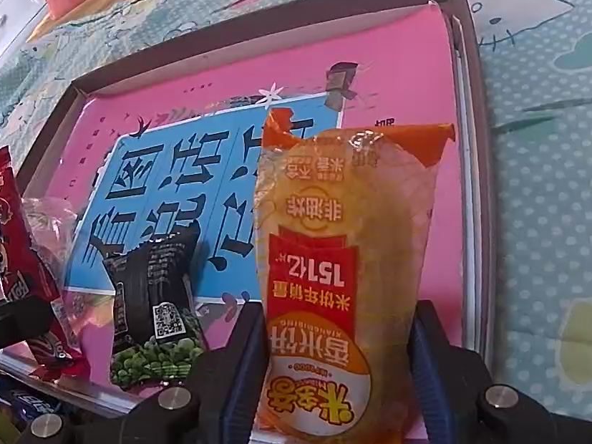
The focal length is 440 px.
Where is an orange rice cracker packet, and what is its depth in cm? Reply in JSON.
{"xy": [344, 201], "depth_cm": 9.9}
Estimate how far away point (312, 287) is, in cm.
10.3
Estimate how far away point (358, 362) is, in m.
0.100
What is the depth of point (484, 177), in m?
0.139
